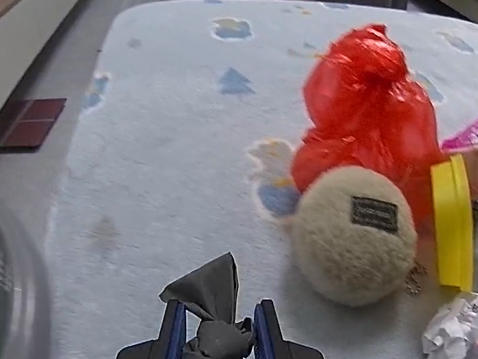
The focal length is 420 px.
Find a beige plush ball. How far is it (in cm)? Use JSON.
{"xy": [354, 249], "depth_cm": 19.3}
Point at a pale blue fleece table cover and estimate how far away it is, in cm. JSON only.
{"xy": [186, 131], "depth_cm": 33.1}
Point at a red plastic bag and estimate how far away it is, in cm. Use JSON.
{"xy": [364, 118], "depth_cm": 24.3}
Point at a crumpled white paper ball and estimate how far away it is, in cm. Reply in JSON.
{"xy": [461, 331], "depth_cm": 17.0}
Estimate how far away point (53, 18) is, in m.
1.233
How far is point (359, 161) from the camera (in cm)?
23.7
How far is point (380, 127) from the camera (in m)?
0.242
